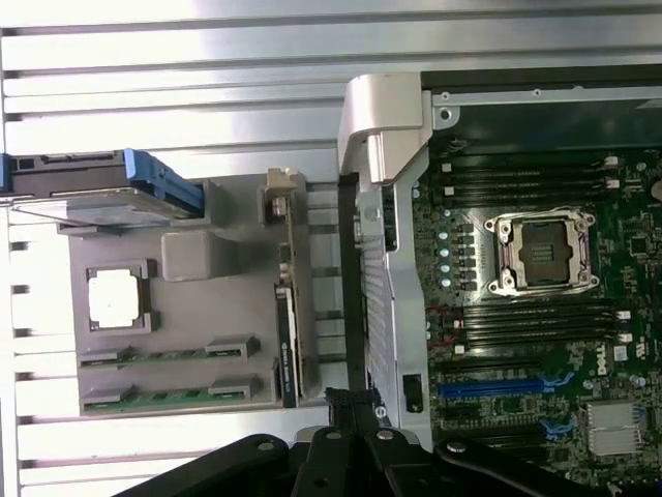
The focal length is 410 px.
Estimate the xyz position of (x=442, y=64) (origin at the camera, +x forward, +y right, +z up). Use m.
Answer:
(0.389, 0.108, 0.181)

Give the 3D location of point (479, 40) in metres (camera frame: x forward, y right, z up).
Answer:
(0.390, 0.144, 0.205)

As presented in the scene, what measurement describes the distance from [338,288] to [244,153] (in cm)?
15.3

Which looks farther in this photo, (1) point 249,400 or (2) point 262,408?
(2) point 262,408

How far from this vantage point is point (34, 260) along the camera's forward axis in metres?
0.373

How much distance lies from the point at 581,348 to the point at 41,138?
53.3cm

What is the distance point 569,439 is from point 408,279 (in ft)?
0.890

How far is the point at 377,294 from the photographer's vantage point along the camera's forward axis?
268 millimetres

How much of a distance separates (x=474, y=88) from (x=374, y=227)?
90mm

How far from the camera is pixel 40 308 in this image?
37.2 cm

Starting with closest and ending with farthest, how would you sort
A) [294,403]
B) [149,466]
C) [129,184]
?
[129,184] < [294,403] < [149,466]

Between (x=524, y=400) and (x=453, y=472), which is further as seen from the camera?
(x=524, y=400)

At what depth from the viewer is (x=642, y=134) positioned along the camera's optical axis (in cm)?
32.6

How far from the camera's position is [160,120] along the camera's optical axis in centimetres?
38.1

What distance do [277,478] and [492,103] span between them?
20.5 centimetres

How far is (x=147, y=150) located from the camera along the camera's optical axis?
0.381 m

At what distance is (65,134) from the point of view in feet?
1.237

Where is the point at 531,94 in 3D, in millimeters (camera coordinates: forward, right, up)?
(217, 108, 85)

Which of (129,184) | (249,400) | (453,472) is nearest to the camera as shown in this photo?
(453,472)

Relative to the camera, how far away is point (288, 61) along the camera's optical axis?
15.17 inches

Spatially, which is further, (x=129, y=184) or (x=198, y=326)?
(x=198, y=326)

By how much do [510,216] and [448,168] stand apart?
7.3cm

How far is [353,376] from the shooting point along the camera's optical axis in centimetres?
36.4
